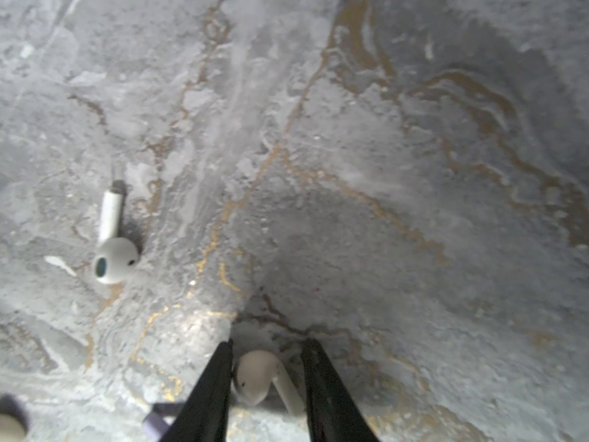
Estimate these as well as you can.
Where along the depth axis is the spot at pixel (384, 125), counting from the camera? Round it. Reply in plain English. By my estimate, the spot at pixel (384, 125) is 0.09 meters from the camera.
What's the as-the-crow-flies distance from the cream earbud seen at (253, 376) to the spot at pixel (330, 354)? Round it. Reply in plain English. The cream earbud seen at (253, 376) and the spot at pixel (330, 354) are 0.03 meters apart.
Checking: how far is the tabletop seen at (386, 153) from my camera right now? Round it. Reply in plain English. The distance between the lens and the tabletop seen at (386, 153) is 0.09 meters.
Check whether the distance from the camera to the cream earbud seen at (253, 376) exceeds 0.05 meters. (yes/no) Yes
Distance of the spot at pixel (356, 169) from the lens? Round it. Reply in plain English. The spot at pixel (356, 169) lies at roughly 0.09 meters from the camera.
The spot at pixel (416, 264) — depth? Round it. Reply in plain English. The spot at pixel (416, 264) is at a depth of 0.10 meters.
